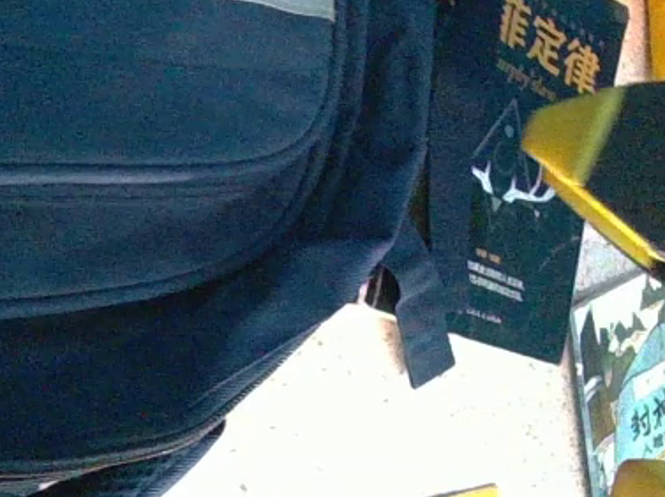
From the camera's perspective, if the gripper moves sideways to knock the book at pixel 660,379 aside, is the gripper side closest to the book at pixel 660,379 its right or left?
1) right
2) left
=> 1)
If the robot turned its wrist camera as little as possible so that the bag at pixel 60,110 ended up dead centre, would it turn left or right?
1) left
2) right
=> 1)
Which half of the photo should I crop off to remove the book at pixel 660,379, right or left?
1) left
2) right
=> 2)
